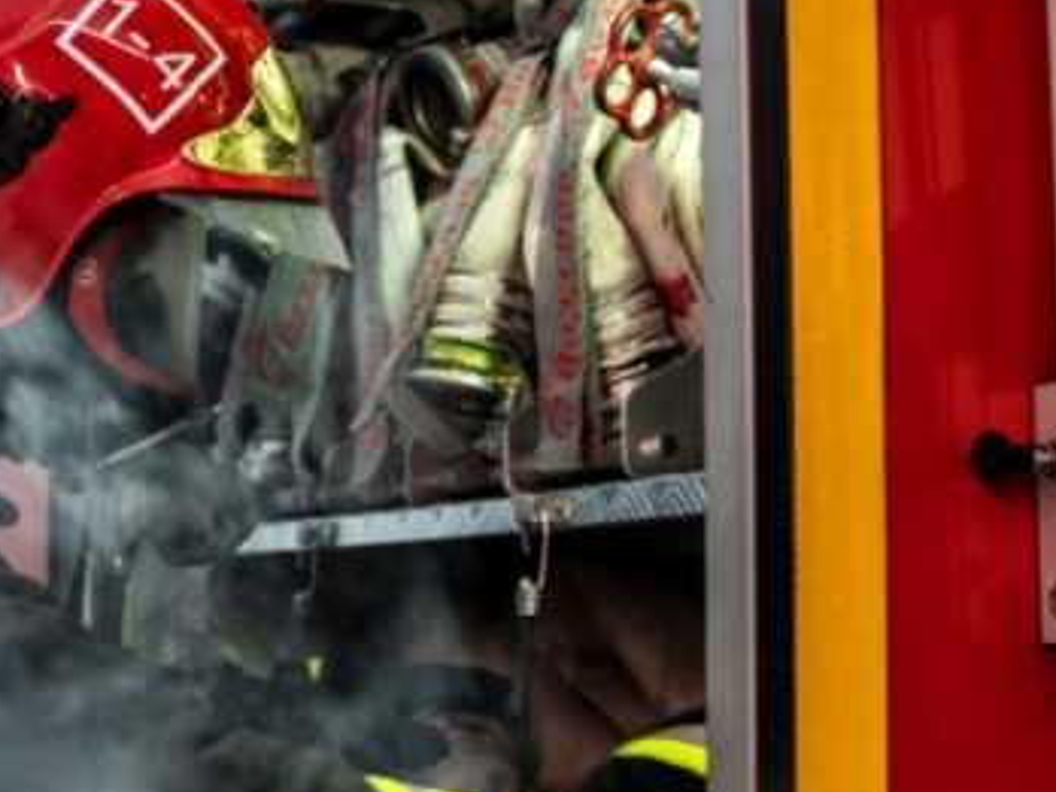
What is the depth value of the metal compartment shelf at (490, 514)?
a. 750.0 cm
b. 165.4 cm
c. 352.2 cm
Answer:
b.
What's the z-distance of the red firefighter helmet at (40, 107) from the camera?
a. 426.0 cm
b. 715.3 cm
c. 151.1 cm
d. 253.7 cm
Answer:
c.
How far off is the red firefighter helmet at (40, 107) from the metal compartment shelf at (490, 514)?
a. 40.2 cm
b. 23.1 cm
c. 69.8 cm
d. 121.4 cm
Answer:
a.
